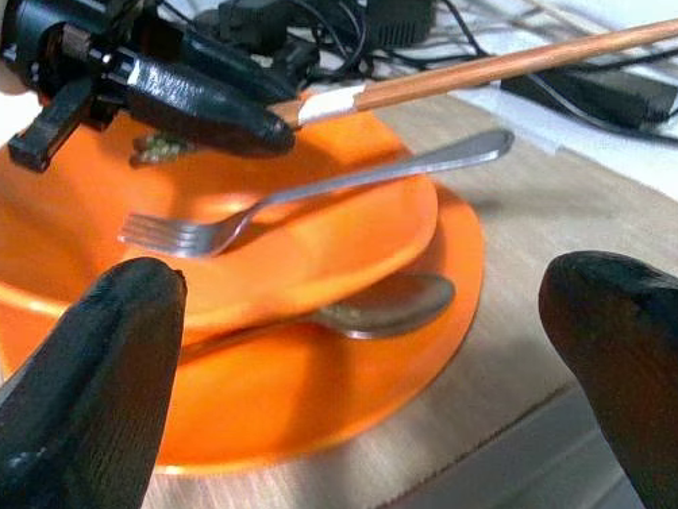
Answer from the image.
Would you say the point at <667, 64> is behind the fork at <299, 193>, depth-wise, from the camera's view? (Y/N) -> Y
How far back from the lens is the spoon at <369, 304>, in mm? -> The spoon at <369, 304> has a depth from the camera of 227 millimeters.
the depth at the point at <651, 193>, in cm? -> In camera coordinates, the point at <651, 193> has a depth of 34.9 centimeters.
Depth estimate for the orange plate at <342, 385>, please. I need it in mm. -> The camera sees the orange plate at <342, 385> at a depth of 201 millimeters.
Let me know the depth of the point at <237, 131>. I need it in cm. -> The camera is separated from the point at <237, 131> by 19.8 centimeters.
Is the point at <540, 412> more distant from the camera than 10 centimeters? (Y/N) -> Y
